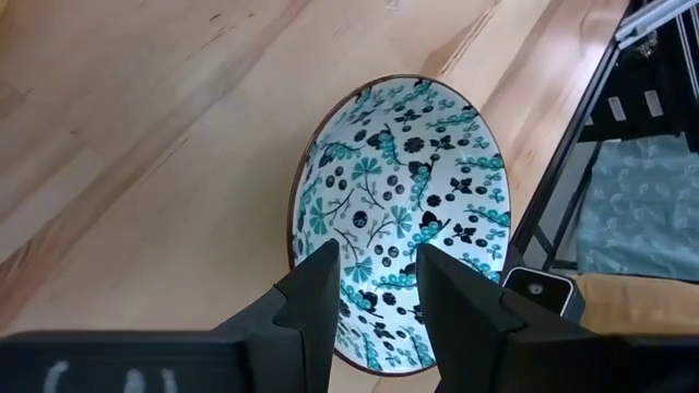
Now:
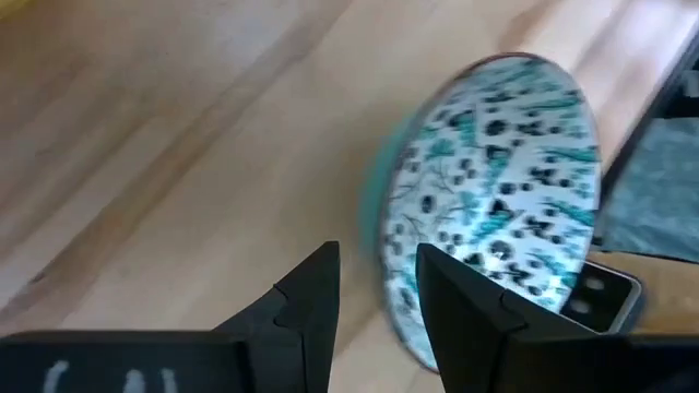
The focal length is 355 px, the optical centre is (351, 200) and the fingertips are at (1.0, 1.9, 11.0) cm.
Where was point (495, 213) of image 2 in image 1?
[426, 224]
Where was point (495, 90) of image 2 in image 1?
[401, 109]
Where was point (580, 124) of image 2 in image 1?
[481, 136]
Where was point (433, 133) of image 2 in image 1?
[355, 153]
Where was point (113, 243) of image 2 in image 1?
[43, 268]
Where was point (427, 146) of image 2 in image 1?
[352, 165]
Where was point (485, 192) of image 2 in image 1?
[414, 205]
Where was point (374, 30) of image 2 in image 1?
[297, 64]
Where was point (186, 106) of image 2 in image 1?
[117, 139]
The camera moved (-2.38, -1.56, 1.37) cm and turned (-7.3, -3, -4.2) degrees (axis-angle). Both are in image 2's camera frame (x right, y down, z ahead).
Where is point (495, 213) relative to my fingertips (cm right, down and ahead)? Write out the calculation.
Match in image 1: (426, 224)
Lens distortion: small
Corrected for the turn = (426, 224) rotated by (7.3, 3, 4.2) degrees = (445, 185)
Shift in x = 445 - 495 = -50 px
Pixels from centre = 445 - 351 = 94 px
Depth = (focal length × move right - pixels from centre × move ahead) / shift = (355 × (-2.38) - 94 × 1.37) / (-50) = (-844.9 - 128.78) / (-50) = -973.68 / (-50) = 19.5 cm
Right of the camera = (x - centre x) × depth / focal length = (495 - 351) × 19.5 / 355 = 7.9 cm
Down from the camera = (y - centre y) × depth / focal length = (213 - 200) × 19.5 / 355 = 0.7 cm
From the fingertips = (right, down, depth) - fingertips = (7.9, 0.7, 19.5) - (1.0, 1.9, 11.0) = (6.9, -1.2, 8.5) cm
Between the fingers? no
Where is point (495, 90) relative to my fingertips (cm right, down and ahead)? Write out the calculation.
Match in image 1: (401, 109)
Lens distortion: small
Corrected for the turn = (401, 109) rotated by (7.3, 3, 4.2) degrees = (431, 63)
Shift in x = 431 - 495 = -64 px
Pixels from centre = 431 - 351 = 80 px
Depth = (focal length × move right - pixels from centre × move ahead) / shift = (355 × (-2.38) - 80 × 1.37) / (-64) = (-844.9 - 109.6) / (-64) = -954.5 / (-64) = 14.9 cm
Right of the camera = (x - centre x) × depth / focal length = (495 - 351) × 14.9 / 355 = 6.0 cm
Down from the camera = (y - centre y) × depth / focal length = (90 - 200) × 14.9 / 355 = -4.6 cm
From the fingertips = (right, down, depth) - fingertips = (6.0, -4.6, 14.9) - (1.0, 1.9, 11.0) = (5.0, -6.5, 3.9) cm
Between the fingers? no
